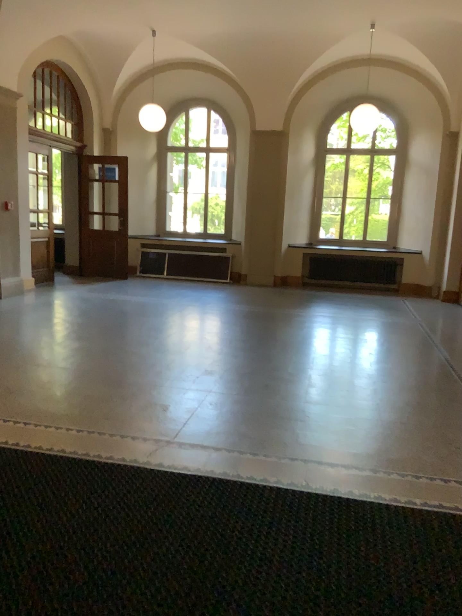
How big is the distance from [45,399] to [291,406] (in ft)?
6.31

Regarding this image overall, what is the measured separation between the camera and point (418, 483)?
2982 millimetres

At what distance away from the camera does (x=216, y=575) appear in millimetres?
2137

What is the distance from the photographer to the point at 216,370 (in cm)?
489

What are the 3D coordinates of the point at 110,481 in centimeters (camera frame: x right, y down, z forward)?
(-66, 100, 286)

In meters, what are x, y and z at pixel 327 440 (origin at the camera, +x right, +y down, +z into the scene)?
(0.66, 0.95, 3.51)

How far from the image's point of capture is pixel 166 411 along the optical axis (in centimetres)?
389

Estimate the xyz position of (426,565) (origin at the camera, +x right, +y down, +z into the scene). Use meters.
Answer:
(0.86, 1.16, 2.26)

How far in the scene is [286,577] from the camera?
214 cm

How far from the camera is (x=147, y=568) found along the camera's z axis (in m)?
2.17

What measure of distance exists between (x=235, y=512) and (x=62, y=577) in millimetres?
880

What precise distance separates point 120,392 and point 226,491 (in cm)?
169

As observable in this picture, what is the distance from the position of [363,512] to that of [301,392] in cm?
178

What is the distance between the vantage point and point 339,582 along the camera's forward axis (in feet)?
6.98

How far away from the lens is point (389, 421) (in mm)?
3881

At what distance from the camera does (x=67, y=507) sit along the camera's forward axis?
258 cm
